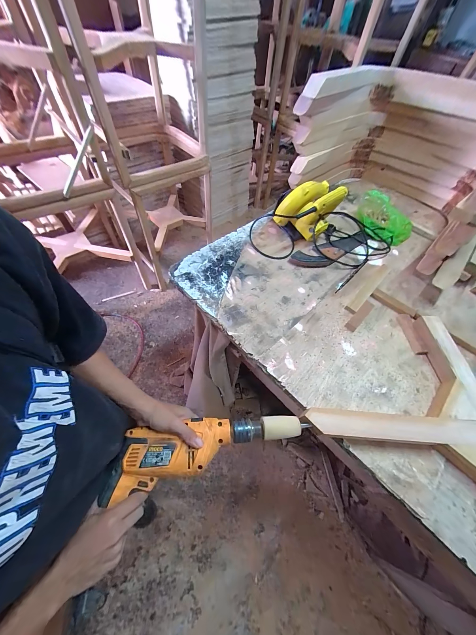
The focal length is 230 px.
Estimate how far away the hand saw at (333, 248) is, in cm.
76.5
